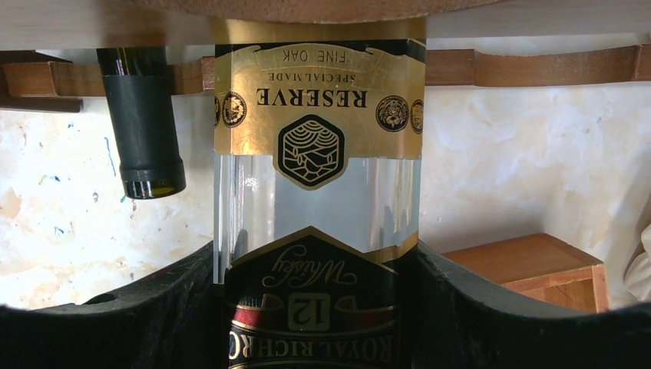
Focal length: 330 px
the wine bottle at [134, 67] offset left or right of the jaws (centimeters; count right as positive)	-8.2
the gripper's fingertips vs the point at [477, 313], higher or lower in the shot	higher
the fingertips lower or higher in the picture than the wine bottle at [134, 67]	lower
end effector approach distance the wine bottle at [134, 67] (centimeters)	5.7
